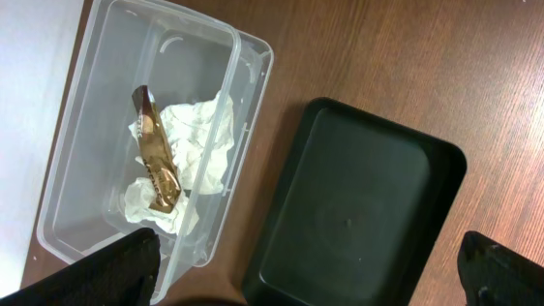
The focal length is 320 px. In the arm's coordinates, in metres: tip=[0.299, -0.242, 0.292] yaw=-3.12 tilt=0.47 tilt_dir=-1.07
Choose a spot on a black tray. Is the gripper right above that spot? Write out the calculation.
Black tray: at (371, 178)
Spot straight below the gripper: (364, 156)
Gap right in the picture ≈ 0.008 m
Gap up in the picture ≈ -0.026 m
Picture right, in the arm's axes = (cos(yaw), sin(yaw)) = (cos(-3.12), sin(-3.12)) = (-1.000, -0.022)
Picture up, in the arm's axes = (-sin(yaw), cos(yaw)) = (0.022, -1.000)
Move = gap right × picture right + gap up × picture up = 0.008 × (-1.000, -0.022) + (-0.026) × (0.022, -1.000) = (-0.009, 0.026) m
New position = tip + move = (0.299, -0.242) + (-0.009, 0.026) = (0.290, -0.216) m
Length of the move = √((-0.009)² + 0.026²) = 0.028 m
Lined up (within 0.02 m)? 0.028 ≥ 0.02, so no
